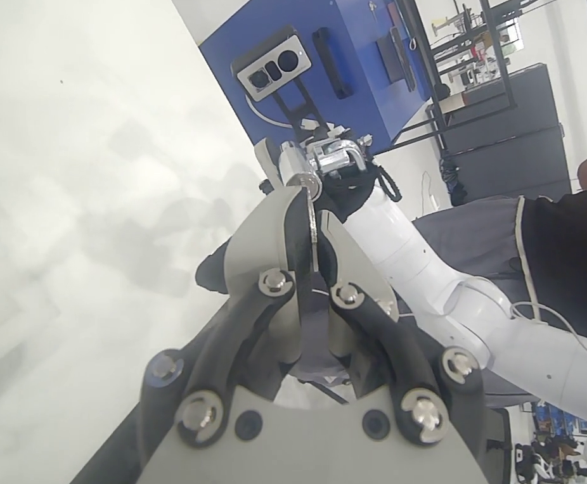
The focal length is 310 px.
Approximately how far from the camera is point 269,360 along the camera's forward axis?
0.290ft

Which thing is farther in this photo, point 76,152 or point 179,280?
point 179,280

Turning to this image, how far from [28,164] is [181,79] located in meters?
0.25

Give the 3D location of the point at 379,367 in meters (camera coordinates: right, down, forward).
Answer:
(0.022, 0.032, 0.079)

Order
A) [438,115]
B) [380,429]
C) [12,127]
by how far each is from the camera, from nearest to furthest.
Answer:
[380,429]
[12,127]
[438,115]

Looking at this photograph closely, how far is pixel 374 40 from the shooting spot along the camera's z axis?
73.3cm

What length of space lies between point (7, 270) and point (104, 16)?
0.34 meters

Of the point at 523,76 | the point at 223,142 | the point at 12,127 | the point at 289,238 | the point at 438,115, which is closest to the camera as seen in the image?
the point at 289,238

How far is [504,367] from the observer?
412 millimetres

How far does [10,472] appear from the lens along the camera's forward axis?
26.9 cm

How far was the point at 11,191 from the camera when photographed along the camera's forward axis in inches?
11.70

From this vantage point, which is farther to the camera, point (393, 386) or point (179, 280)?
point (179, 280)

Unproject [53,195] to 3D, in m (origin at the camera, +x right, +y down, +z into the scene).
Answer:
(-0.250, -0.048, 0.324)

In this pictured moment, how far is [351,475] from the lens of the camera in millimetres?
55

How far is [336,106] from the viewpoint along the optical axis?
62.8 cm

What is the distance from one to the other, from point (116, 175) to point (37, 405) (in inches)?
9.69

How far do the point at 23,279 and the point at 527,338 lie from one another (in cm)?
59.4

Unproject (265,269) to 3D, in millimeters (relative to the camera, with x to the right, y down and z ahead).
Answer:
(-9, 9, 106)

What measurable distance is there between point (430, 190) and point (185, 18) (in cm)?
358.5

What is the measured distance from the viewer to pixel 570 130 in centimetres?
456.3

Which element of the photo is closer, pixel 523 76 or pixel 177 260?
pixel 177 260

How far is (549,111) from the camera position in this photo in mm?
3350

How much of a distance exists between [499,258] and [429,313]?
23.8cm
